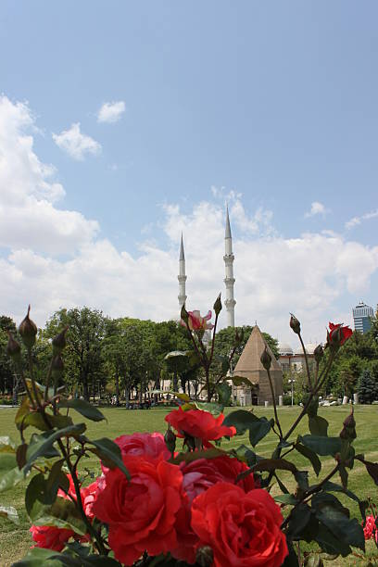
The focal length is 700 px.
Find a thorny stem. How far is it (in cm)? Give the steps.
Location: (69, 465)
Endpoints: (30, 350), (104, 554)
Size in pixels = √((104 − 30)² + (554 − 350)²) = 217 px
True size ≈ 22.6 cm
Depth = focal length × true size ÷ size in pixels = 700 × 22.6 ÷ 217 = 72.9 cm
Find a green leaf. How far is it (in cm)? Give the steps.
Location: (48, 443)
Endpoints: (26, 458), (84, 423)
Size in pixels = √((84 − 26)² + (458 − 423)²) = 68 px
True size ≈ 6.9 cm
Depth = focal length × true size ÷ size in pixels = 700 × 6.9 ÷ 68 = 71.0 cm
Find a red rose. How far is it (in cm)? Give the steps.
Location: (198, 485)
Endpoints: (172, 555), (225, 455)
Size in pixels = √((225 − 172)² + (555 − 455)²) = 113 px
True size ≈ 11.7 cm
Depth = focal length × true size ÷ size in pixels = 700 × 11.7 ÷ 113 = 72.5 cm
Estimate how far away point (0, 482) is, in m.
0.72
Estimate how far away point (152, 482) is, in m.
0.72
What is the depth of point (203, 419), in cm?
73.3
